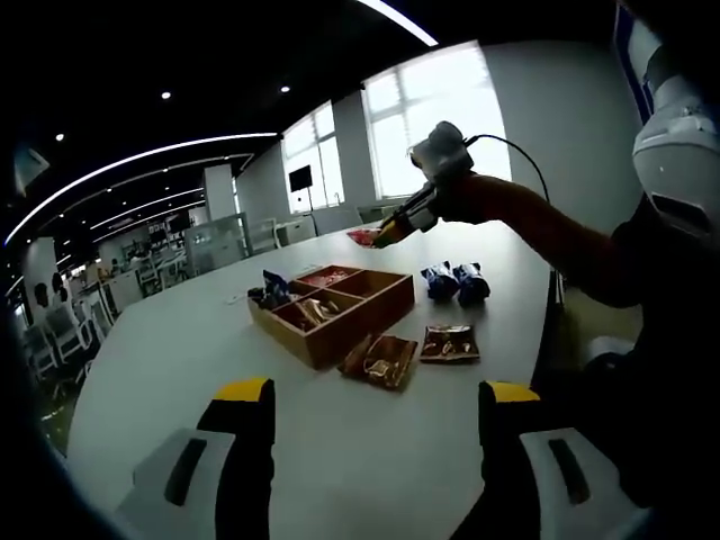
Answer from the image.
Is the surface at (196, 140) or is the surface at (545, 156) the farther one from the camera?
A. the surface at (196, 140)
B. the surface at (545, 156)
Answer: A
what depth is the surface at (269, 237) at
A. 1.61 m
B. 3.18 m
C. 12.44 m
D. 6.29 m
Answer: B
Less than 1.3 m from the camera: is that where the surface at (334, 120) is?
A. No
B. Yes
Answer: A
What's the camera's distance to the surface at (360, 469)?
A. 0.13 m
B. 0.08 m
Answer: A
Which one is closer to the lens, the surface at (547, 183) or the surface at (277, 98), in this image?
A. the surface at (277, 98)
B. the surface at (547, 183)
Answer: B
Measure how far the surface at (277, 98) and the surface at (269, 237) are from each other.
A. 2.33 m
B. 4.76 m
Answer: A
